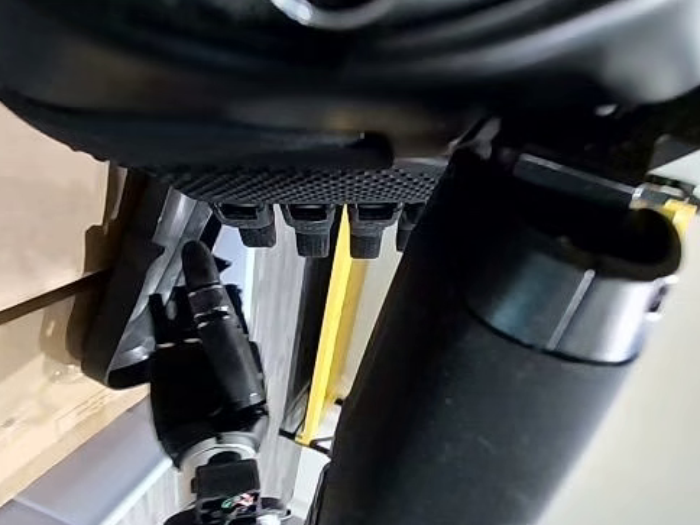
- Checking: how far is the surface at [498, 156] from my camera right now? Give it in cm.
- about 5.6 centimeters
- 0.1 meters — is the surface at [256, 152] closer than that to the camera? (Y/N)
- Y
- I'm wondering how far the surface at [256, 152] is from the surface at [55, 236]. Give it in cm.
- about 32.4 centimeters
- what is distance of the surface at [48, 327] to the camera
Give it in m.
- about 0.344 meters
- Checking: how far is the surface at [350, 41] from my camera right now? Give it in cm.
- about 4.7 centimeters
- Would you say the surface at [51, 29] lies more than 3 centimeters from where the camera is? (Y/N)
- Y
